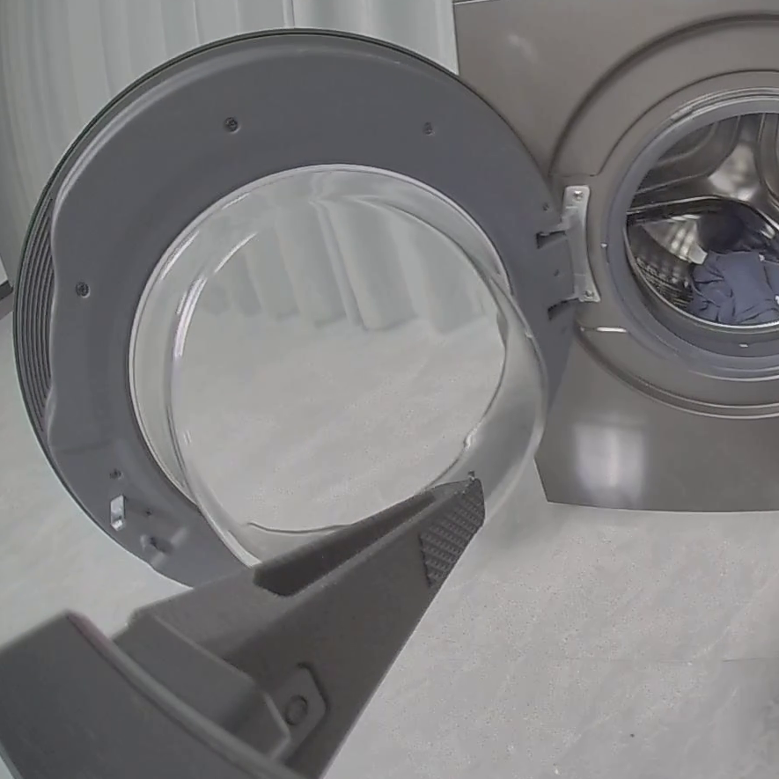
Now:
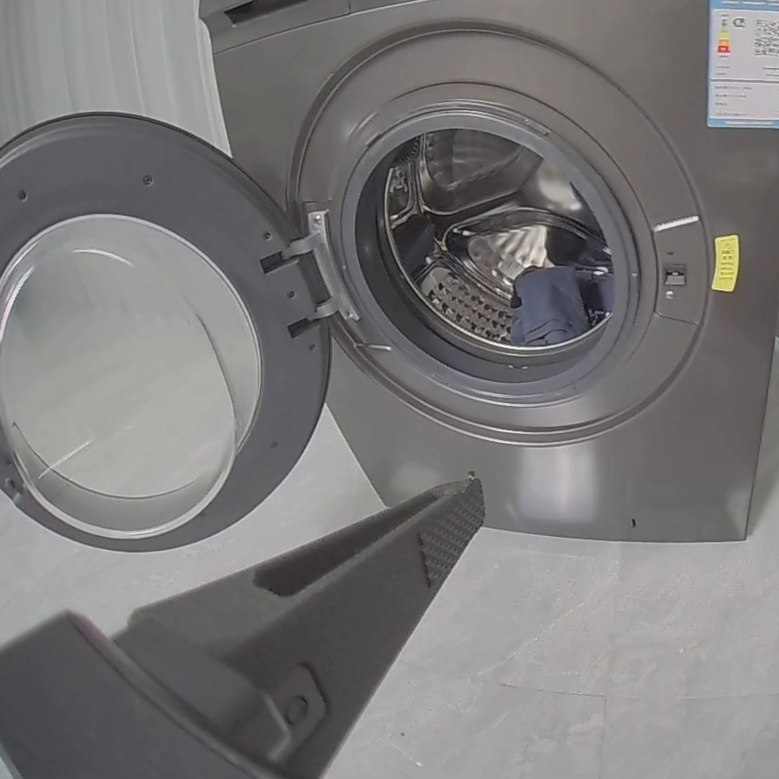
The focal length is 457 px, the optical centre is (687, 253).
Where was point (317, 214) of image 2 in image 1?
[577, 188]
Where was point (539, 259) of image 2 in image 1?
[703, 246]
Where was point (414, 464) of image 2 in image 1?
[614, 447]
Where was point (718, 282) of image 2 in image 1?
out of view
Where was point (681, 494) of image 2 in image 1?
out of view
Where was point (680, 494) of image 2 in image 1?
out of view
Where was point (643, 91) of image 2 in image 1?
out of view
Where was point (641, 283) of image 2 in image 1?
out of view
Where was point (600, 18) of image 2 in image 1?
out of view
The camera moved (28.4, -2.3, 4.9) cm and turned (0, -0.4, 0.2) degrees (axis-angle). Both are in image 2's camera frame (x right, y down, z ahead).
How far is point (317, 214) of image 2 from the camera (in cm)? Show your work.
Same point in image 1: (577, 188)
Lens distortion: too large to triangulate
Depth ≈ 40.3 cm
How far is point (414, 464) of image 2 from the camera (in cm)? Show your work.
Same point in image 1: (614, 447)
Lens distortion: too large to triangulate
Depth ≈ 55.2 cm
